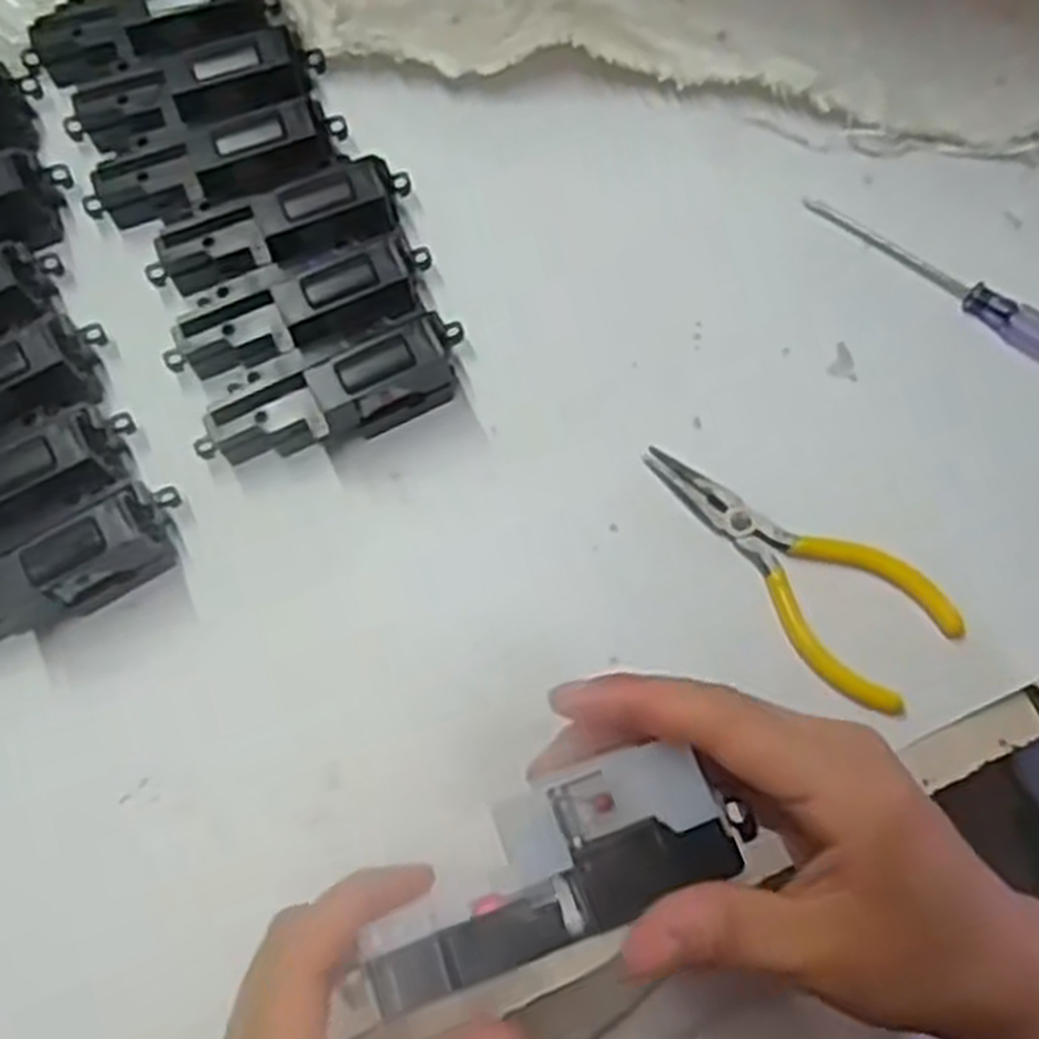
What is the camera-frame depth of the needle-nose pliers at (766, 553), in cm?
38.6
